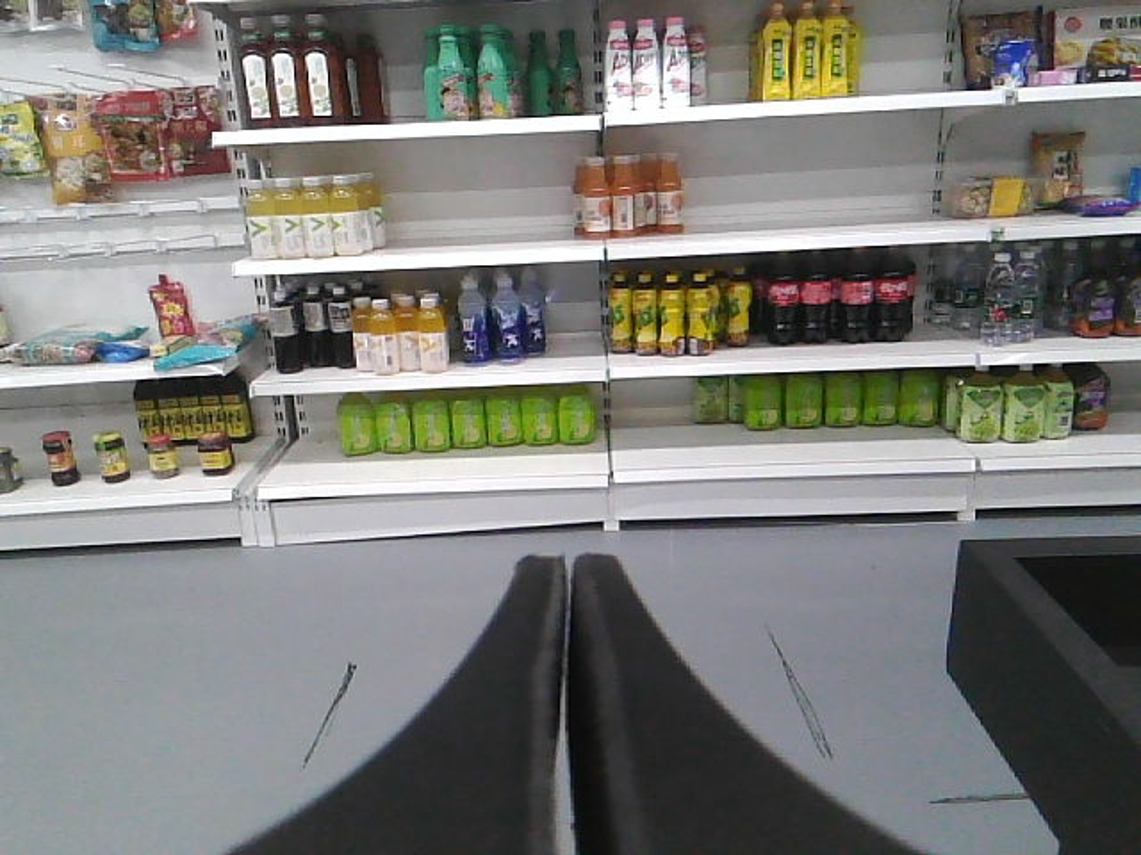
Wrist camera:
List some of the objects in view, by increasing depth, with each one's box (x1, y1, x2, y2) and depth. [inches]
yellow juice bottle: [792, 0, 824, 100]; 77.6 in
yellow juice bottle: [761, 2, 793, 102]; 77.9 in
white bottle: [633, 18, 661, 110]; 78.7 in
yellow juice bottle: [820, 0, 850, 98]; 78.8 in
white bottle: [604, 20, 633, 112]; 79.2 in
white bottle: [661, 16, 692, 109]; 79.2 in
green plastic bottle: [526, 30, 554, 116]; 84.0 in
green plastic bottle: [1002, 365, 1047, 444]; 85.0 in
clear water bottle: [519, 267, 547, 356]; 88.0 in
small glass jar: [93, 431, 130, 483]; 88.5 in
small glass jar: [41, 431, 80, 486]; 89.4 in
small glass jar: [146, 433, 180, 479]; 89.7 in
small glass jar: [198, 431, 235, 476]; 89.8 in
green plastic bottle: [899, 369, 941, 428]; 90.7 in
green plastic bottle: [861, 370, 900, 426]; 91.2 in
green plastic bottle: [337, 392, 378, 456]; 91.4 in
green plastic bottle: [825, 370, 863, 428]; 91.5 in
green plastic bottle: [784, 372, 824, 429]; 91.7 in
green plastic bottle: [742, 374, 784, 431]; 91.9 in

